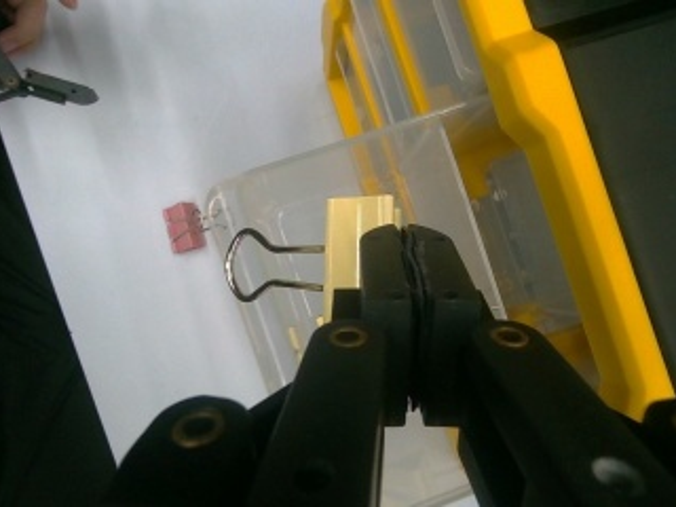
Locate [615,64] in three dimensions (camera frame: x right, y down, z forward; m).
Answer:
(0.077, -0.052, 0.122)

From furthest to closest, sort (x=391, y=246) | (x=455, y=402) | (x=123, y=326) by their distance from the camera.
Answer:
(x=123, y=326)
(x=391, y=246)
(x=455, y=402)

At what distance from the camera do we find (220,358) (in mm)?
429

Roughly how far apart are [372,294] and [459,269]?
2.0cm

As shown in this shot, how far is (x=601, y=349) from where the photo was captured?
132 millimetres

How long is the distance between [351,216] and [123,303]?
1.148 feet

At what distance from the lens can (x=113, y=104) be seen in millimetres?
427

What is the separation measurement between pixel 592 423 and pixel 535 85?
0.099 m

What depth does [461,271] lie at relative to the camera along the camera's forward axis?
0.092 m

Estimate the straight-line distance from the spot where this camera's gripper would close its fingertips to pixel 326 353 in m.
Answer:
0.045

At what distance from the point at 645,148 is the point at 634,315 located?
1.82 inches

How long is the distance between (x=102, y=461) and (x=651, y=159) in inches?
21.97

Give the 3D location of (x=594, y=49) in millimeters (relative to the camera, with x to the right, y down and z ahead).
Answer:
(71, -56, 122)

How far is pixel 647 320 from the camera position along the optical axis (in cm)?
12.2

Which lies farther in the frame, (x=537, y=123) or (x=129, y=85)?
(x=129, y=85)

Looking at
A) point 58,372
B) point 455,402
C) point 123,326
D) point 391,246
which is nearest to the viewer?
point 455,402

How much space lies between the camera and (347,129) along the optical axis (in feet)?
1.362

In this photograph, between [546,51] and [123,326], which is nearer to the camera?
[546,51]

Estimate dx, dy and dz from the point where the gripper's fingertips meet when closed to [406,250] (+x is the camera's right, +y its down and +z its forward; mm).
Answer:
(2, -7, 4)

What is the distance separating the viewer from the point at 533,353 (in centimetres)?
6.9

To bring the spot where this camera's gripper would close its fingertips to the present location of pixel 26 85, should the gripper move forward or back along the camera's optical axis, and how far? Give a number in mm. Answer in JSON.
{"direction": "forward", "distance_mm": 206}

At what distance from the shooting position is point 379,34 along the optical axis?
23.7 cm

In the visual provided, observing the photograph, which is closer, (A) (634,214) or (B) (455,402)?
(B) (455,402)

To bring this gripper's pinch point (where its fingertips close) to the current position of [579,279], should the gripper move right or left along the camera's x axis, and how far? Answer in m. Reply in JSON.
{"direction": "right", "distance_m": 0.056}

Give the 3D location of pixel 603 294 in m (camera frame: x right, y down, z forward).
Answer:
(0.075, 0.012, 0.124)

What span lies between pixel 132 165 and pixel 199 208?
7.1 cm

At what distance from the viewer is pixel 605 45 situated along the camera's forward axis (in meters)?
0.122
